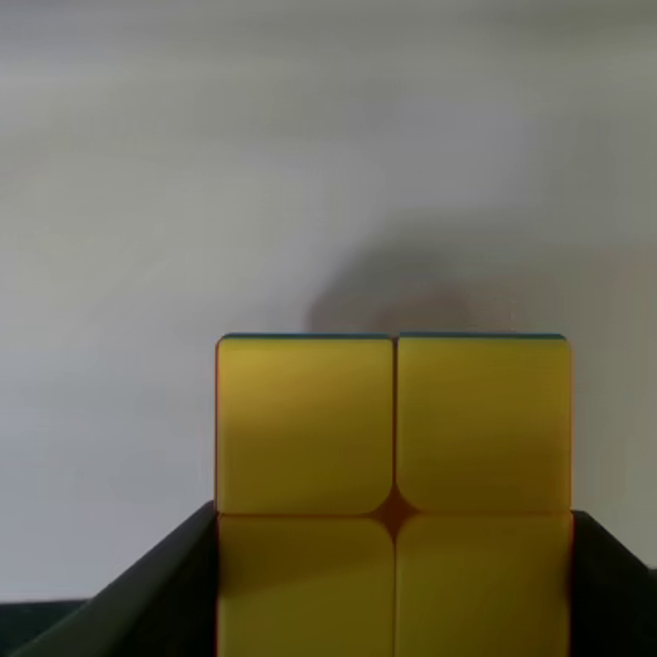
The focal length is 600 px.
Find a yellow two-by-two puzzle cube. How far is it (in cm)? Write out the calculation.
Position in the image: (373, 422)
Endpoints: (216, 495), (568, 495)
Apparent span = 568 - 216 = 352 px
Physical span ≈ 4.9 cm
Distance from the camera = focal length × physical span / apparent span = 600 × 4.9 / 352 = 8.4 cm
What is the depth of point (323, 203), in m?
0.157
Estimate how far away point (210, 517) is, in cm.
8.1
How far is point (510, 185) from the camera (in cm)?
16.0
